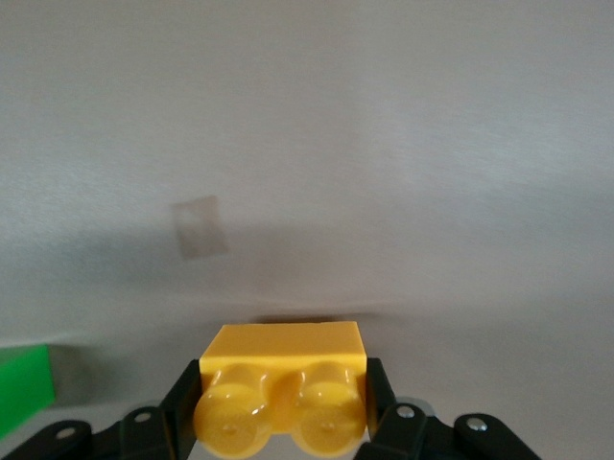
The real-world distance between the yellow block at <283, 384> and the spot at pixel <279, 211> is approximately 8.4cm.
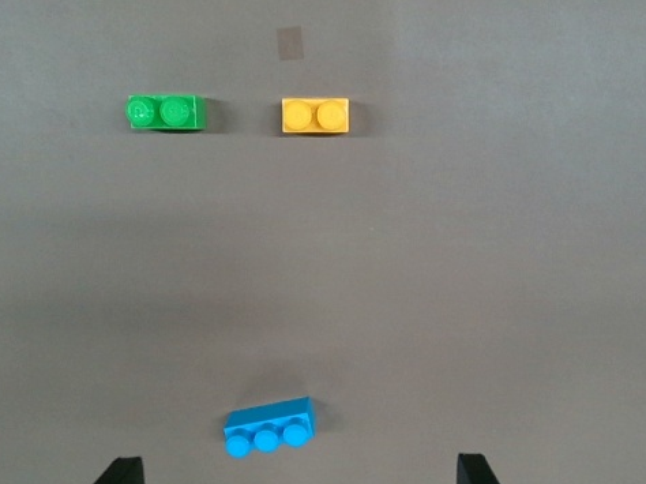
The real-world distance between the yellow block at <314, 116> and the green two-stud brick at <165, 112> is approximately 13.5cm.
